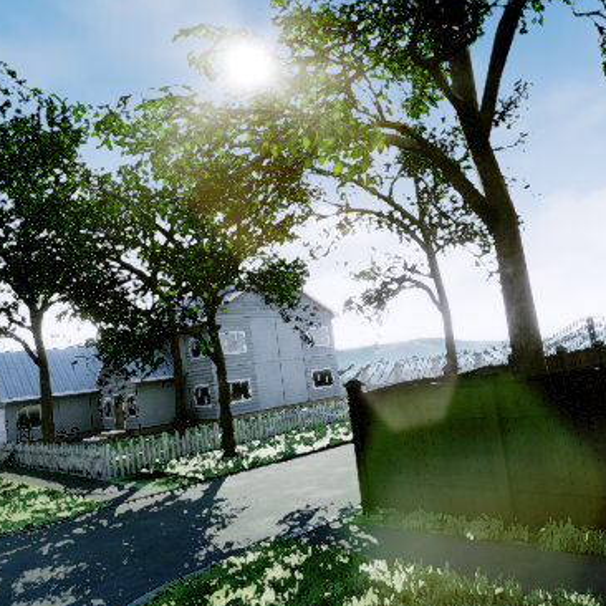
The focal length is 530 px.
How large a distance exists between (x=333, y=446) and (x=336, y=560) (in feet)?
37.9

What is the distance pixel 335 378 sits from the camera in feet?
126

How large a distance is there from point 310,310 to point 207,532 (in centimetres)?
2848

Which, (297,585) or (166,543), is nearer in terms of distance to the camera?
(297,585)

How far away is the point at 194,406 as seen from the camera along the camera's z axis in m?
34.4

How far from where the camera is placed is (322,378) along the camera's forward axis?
1486 inches

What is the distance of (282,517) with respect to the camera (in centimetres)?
1016

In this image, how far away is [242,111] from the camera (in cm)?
942

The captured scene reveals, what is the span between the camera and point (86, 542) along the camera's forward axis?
10792 millimetres

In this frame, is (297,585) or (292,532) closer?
(297,585)

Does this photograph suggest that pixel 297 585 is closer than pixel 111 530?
Yes

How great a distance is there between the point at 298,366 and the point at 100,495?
2170 centimetres

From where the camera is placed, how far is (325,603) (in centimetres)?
593

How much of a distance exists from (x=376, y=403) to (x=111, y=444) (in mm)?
22412

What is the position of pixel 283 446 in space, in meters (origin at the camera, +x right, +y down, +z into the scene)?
(-0.57, 5.23, 19.29)

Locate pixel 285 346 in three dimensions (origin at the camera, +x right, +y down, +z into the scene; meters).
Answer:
(-0.95, 3.08, 36.25)

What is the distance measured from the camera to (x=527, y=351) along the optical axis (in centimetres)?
976

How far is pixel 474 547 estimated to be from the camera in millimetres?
6780

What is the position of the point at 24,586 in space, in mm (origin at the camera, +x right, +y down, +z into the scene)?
(-4198, 4390, 8693)

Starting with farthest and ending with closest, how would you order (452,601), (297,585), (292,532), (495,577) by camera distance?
(292,532), (297,585), (495,577), (452,601)

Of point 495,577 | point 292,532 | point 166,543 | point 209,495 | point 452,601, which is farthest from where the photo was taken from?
point 209,495

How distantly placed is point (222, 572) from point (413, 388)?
3.88m

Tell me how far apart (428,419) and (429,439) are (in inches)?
12.5
